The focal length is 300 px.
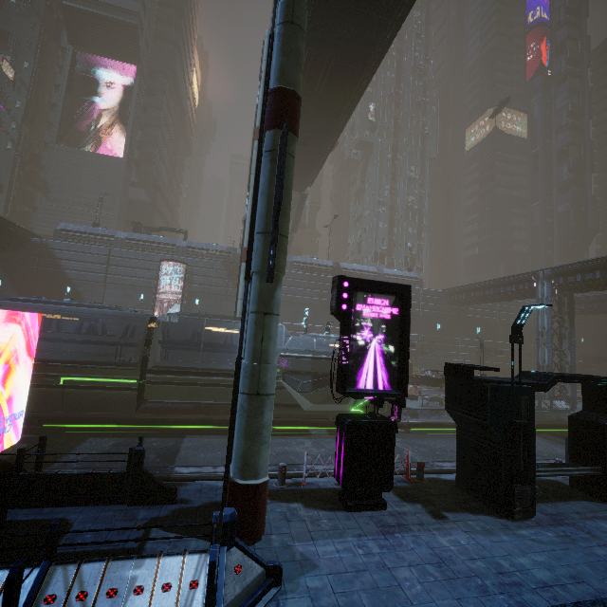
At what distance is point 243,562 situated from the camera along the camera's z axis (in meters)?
5.01

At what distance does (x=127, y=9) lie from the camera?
41750mm

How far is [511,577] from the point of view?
19.4 ft

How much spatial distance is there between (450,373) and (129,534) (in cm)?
905

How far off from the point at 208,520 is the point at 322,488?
3348mm

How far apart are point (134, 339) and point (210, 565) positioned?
31.1 metres

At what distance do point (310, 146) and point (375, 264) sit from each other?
3131cm

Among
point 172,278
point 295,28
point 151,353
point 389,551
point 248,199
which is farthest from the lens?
point 172,278

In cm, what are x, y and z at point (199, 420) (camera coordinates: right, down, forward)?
(-553, 624, 1617)

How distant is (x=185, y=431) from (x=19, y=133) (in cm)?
5081

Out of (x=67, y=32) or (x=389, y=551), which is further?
(x=67, y=32)

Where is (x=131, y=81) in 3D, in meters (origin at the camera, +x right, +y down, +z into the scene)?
(-33.66, -43.49, 59.34)

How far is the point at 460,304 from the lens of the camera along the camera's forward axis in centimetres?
3928

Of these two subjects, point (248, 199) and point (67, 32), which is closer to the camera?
point (248, 199)

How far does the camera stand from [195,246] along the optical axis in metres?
33.6

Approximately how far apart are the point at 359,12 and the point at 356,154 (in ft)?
172

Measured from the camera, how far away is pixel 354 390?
8.15m

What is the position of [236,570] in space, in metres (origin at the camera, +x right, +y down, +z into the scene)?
(-1.07, 4.26, 4.84)

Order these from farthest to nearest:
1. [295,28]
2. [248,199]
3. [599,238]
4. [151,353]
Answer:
[599,238]
[248,199]
[151,353]
[295,28]

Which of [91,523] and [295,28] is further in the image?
[295,28]

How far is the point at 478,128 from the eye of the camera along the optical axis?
227ft

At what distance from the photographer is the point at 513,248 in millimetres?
62938

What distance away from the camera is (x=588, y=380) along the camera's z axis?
31.5 feet
